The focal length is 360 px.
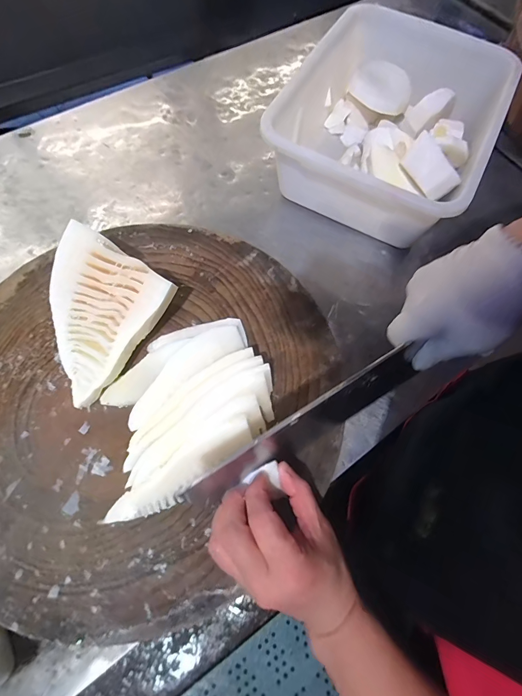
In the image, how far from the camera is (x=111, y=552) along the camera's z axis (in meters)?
0.316

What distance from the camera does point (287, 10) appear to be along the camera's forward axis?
1040 mm

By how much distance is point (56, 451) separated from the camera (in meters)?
0.347

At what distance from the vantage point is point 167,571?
1.015ft

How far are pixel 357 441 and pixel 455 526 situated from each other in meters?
0.234

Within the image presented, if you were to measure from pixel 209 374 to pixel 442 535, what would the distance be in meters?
0.214

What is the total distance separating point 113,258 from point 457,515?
1.148 feet

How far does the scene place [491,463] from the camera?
0.711ft

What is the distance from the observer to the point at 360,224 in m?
0.552

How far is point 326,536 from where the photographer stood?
11.01 inches

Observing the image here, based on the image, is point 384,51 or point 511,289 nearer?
point 511,289

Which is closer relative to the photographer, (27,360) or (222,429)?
(222,429)

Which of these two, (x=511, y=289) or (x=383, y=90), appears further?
(x=383, y=90)

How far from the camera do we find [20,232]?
0.571 metres

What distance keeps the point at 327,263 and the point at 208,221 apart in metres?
0.208

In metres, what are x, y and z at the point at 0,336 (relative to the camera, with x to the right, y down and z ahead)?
(-0.271, -0.013, 0.391)

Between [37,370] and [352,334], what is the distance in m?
0.387

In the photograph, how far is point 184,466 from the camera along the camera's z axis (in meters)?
0.320

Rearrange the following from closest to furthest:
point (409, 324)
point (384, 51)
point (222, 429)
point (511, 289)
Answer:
point (511, 289) → point (409, 324) → point (222, 429) → point (384, 51)

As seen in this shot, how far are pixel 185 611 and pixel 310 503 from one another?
134mm

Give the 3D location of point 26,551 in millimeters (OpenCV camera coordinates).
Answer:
(-195, 170, 316)

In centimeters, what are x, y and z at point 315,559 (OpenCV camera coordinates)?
(4.0, 15.2, 26.1)

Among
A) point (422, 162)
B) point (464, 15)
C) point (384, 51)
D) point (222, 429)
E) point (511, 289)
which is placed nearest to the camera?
point (511, 289)
